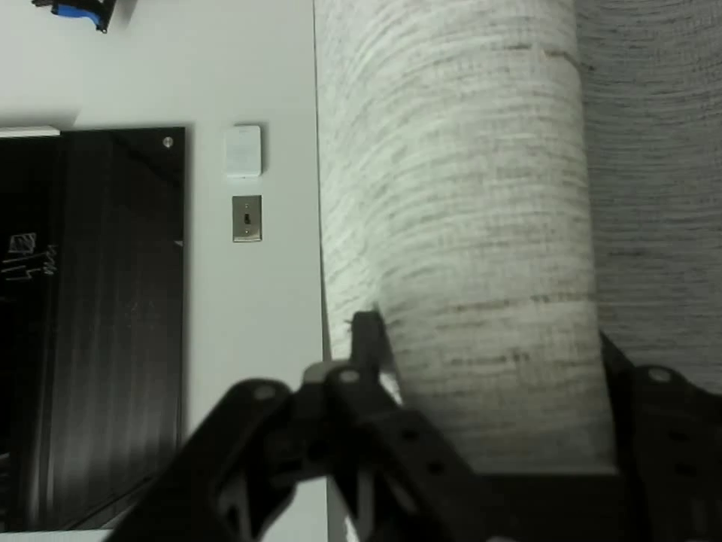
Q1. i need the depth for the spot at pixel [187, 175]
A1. 1.35 meters

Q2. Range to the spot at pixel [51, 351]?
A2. 1.30 meters

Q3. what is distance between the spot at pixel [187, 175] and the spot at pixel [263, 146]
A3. 0.20 meters

